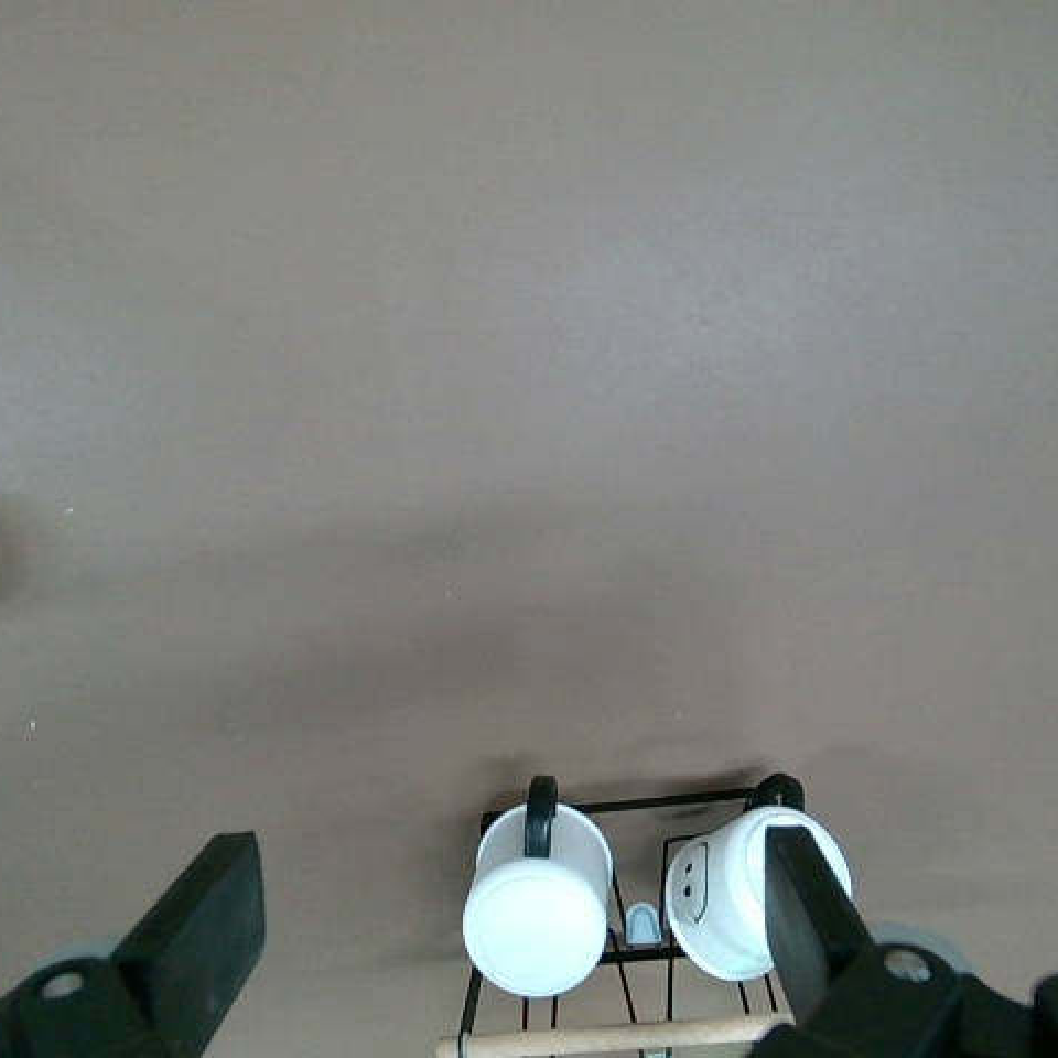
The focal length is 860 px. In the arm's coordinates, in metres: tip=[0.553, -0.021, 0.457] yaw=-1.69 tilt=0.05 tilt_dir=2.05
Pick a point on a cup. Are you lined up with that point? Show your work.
Cup: at (534, 913)
Where the gripper would land: (575, 524)
Error right in the picture ≈ -0.022 m
Error up in the picture ≈ -0.209 m
Picture right, in the arm's axes = (cos(yaw), sin(yaw)) = (cos(-1.69), sin(-1.69)) = (-0.119, -0.993)
Picture up, in the arm's axes = (-sin(yaw), cos(yaw)) = (0.993, -0.119)
Move = error right · picture right + error up · picture up = -0.022 · (-0.119, -0.993) + (-0.209) · (0.993, -0.119) = (-0.205, 0.047) m
Target = tip + move = (0.553, -0.021) + (-0.205, 0.047) = (0.348, 0.026) m
Distance to move = √((-0.205)² + 0.047²) = 0.210 m
Lined up (within 0.02 m)? 0.210 ≥ 0.02, so no
